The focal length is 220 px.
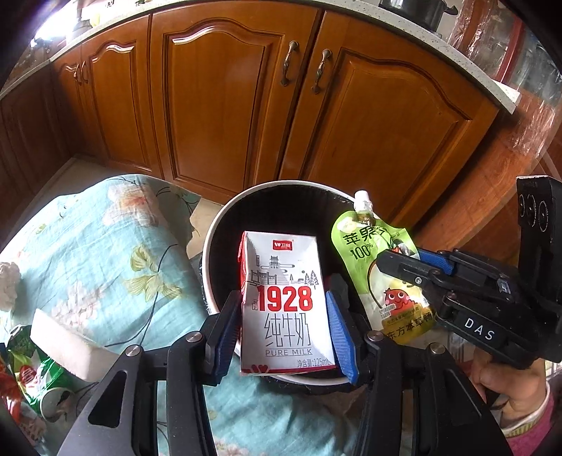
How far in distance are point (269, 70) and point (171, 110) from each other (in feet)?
1.07

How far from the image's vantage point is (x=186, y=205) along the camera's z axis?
1.174ft

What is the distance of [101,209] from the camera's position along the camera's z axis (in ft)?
0.60

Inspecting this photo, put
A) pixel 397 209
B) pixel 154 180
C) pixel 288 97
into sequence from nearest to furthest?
pixel 154 180
pixel 288 97
pixel 397 209

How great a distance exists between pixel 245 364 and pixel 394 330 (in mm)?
99

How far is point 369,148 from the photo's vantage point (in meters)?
0.46

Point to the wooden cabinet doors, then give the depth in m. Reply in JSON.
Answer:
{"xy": [225, 98], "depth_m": 0.441}

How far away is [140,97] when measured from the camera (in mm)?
458

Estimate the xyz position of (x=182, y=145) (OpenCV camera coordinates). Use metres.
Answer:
(-0.327, -0.304, 0.590)

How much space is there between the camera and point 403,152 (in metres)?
0.44

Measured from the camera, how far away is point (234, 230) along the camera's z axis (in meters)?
0.19

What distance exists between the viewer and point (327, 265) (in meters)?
0.29

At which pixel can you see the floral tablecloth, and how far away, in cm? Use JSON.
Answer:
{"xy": [105, 245], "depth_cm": 16.3}

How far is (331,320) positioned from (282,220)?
6.43 inches

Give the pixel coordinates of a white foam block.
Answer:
[67, 340]

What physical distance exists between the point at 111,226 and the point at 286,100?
42.9cm

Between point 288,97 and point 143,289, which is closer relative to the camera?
point 143,289

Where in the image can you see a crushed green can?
(42, 382)

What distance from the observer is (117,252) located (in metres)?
0.16

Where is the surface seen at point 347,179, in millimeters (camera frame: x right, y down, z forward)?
(172, -164, 553)

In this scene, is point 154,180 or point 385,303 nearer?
point 385,303

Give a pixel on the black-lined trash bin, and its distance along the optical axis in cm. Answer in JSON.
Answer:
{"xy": [225, 224], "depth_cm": 17.9}
